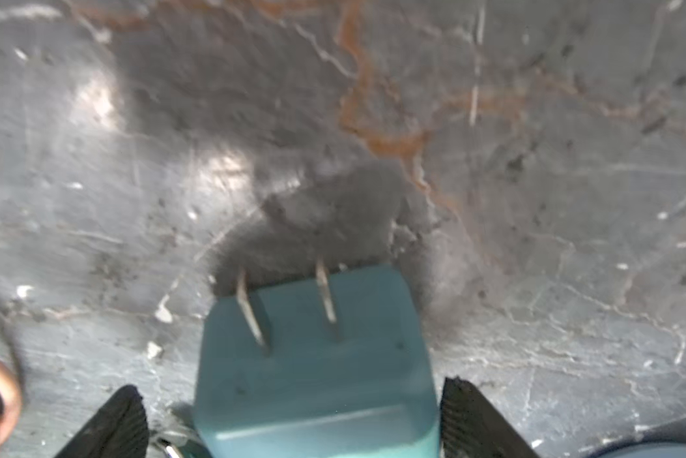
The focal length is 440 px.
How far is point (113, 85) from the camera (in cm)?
6.8
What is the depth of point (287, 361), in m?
0.077
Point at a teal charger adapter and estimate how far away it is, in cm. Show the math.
Pixel: (315, 412)
Opposite edges: (193, 415), (431, 375)
Apparent size = sqrt((431 - 193)^2 + (415 - 375)^2) = 241 px
True size ≈ 4.1 cm
Depth = focal length * true size / apparent size = 440 * 4.1 / 241 = 7.5 cm
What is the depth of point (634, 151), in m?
0.078
